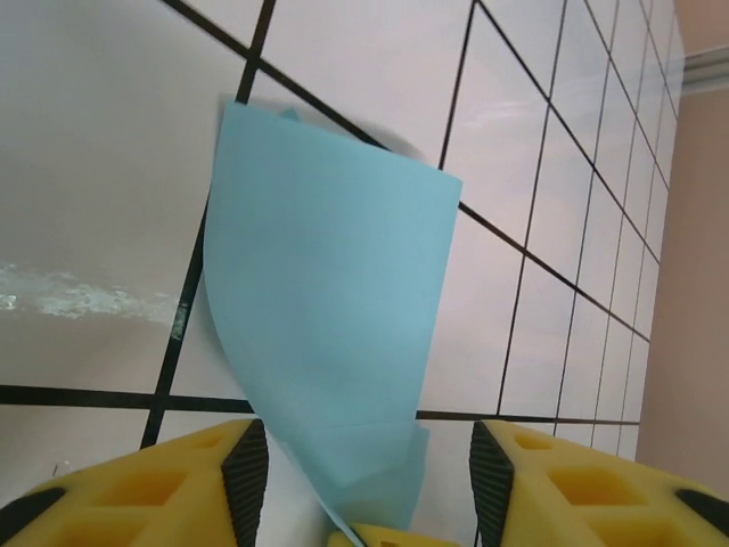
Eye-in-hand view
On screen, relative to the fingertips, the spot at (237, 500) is lower.
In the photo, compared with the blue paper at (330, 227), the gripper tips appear lower.
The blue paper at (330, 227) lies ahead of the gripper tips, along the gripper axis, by 7.7 cm.
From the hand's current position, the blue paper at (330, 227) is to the left.
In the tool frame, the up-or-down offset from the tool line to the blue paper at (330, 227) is 1.9 cm up.
